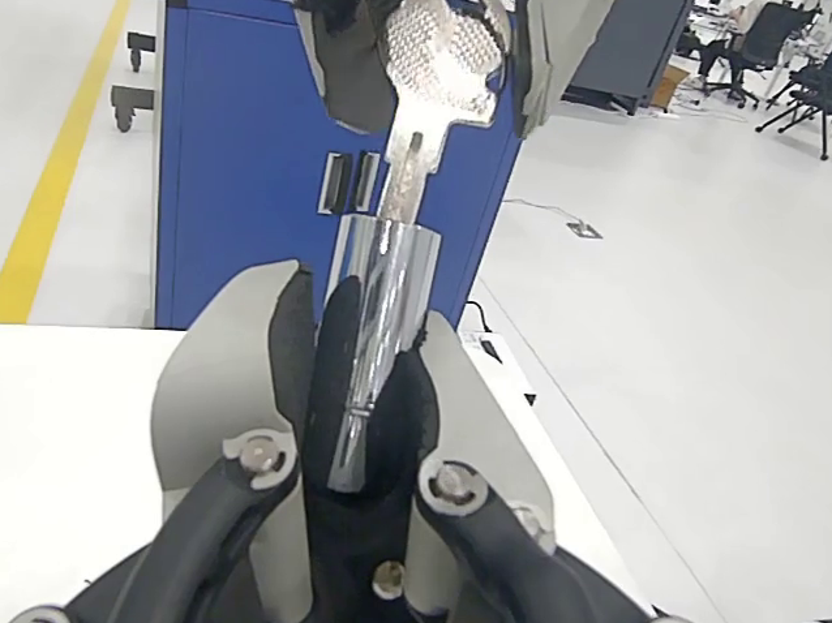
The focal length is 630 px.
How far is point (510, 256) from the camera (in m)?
2.350
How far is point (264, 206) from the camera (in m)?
1.060
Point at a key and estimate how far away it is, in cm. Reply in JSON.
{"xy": [440, 55], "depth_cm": 10.9}
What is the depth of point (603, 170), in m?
3.437
